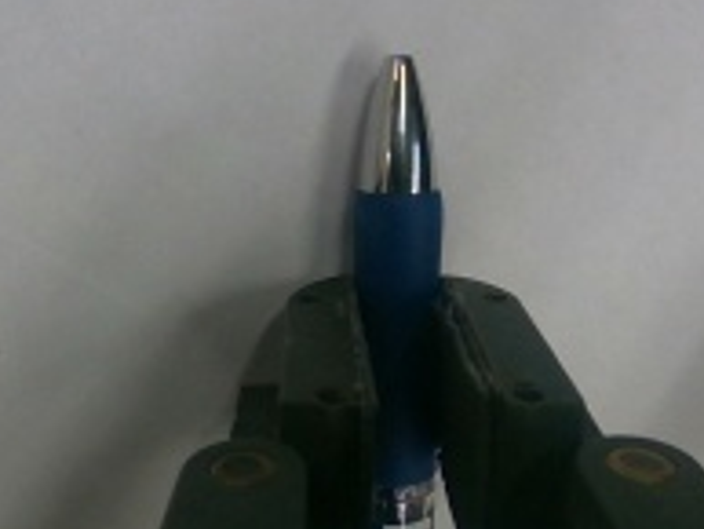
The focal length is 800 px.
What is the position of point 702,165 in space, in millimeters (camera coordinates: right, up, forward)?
(53, 15, 123)

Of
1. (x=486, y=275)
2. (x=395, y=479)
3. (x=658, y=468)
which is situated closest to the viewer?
(x=658, y=468)

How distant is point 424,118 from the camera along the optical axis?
88 millimetres

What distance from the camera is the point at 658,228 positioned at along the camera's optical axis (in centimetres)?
12.2

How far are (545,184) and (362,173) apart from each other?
0.031 meters

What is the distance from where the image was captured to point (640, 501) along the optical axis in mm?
65

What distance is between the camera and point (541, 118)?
0.366ft

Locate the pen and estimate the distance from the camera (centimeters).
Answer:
(395, 253), 8.5 centimeters

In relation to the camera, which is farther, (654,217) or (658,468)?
(654,217)

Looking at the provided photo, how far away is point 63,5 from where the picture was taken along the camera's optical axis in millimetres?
87

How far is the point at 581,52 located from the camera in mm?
112

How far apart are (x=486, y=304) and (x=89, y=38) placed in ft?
0.174

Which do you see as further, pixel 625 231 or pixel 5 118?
pixel 625 231

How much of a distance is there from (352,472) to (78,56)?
0.055m

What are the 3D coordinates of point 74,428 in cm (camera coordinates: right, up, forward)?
(-3.4, -2.0, 9.6)

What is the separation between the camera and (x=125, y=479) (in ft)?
0.327

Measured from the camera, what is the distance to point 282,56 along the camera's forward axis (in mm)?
97

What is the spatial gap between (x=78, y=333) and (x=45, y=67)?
0.102ft
